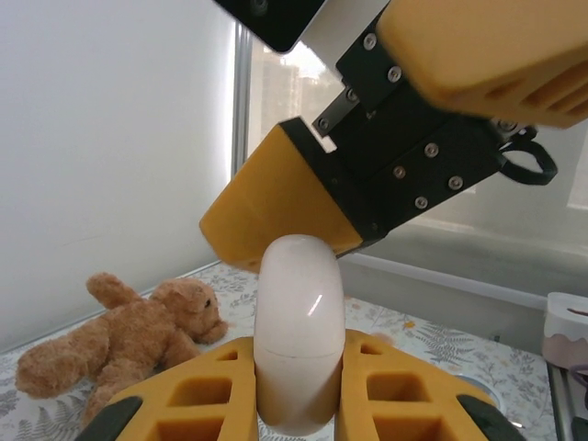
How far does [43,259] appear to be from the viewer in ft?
2.033

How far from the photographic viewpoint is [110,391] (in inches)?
15.41

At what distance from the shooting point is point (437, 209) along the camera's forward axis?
2.550ft

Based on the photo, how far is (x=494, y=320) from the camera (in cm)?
75.4

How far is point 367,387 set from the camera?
2.71 inches

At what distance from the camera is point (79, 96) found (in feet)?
2.011

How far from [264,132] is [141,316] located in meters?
0.565

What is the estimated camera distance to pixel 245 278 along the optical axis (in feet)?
2.780

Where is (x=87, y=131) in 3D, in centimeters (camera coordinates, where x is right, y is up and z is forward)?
(-36.0, 15.8, 63.8)

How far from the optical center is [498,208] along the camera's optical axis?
0.717 metres

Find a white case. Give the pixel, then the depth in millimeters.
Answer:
(299, 332), 73 millimeters

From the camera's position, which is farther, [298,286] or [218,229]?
[218,229]

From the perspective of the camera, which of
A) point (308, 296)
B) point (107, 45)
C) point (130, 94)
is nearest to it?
point (308, 296)

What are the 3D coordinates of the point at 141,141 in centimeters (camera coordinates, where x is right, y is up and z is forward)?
(-30.2, 16.0, 73.4)

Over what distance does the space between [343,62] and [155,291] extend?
0.527 m

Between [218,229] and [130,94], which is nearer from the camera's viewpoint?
[218,229]

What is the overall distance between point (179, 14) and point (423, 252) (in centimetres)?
72.9

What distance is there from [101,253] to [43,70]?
335mm
